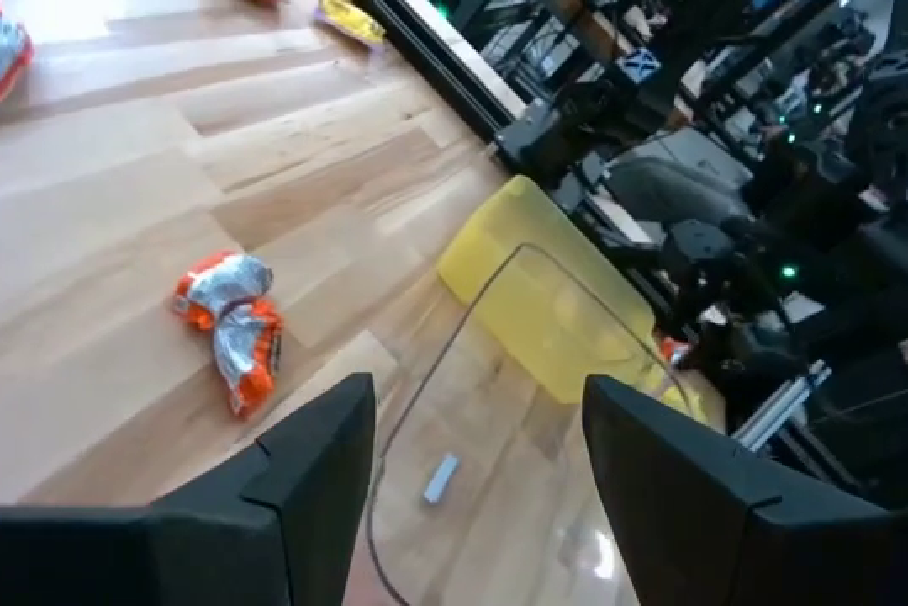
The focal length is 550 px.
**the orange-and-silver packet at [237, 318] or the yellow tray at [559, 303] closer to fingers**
The orange-and-silver packet

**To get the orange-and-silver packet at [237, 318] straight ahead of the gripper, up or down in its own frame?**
Down

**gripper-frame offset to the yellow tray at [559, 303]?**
Right: 8.4 cm, down: 8.6 cm and forward: 30.1 cm

